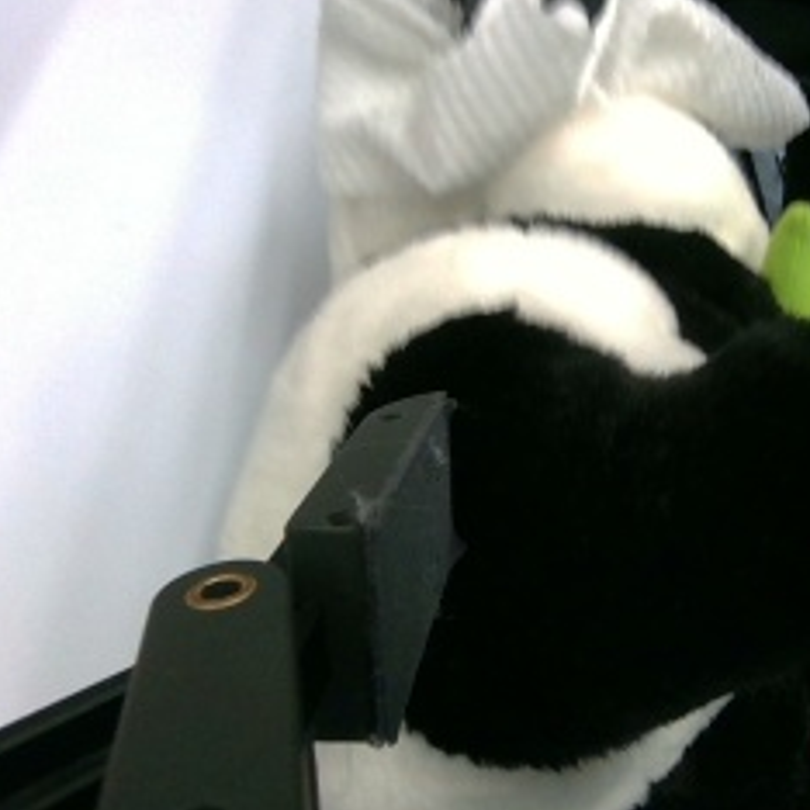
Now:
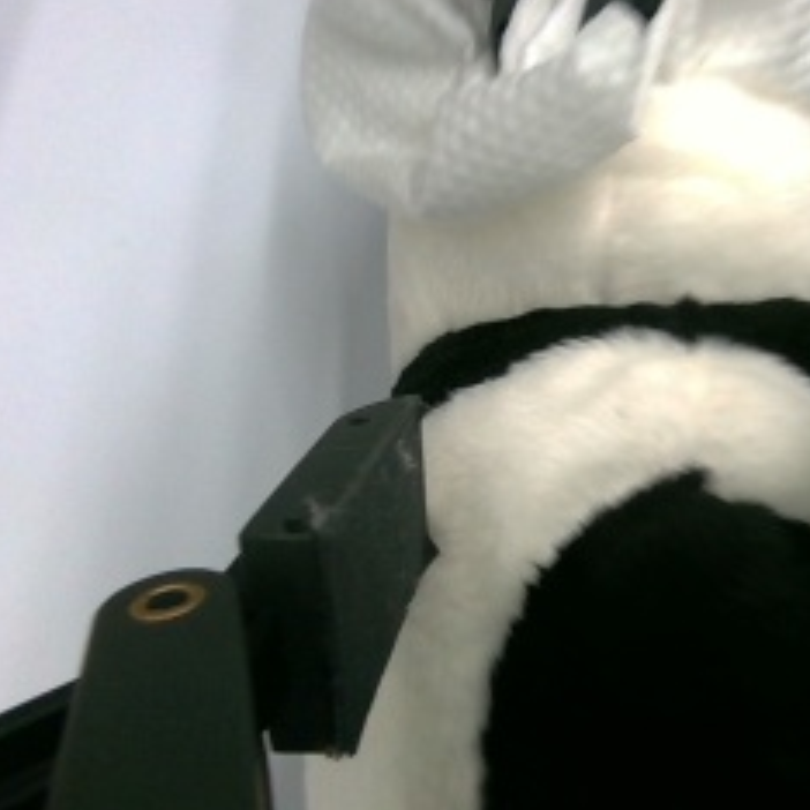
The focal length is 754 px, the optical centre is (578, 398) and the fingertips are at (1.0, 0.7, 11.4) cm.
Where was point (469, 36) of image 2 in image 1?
[444, 33]
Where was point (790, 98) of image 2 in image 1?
[705, 119]
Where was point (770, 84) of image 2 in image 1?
[692, 108]
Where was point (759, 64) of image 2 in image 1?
[684, 92]
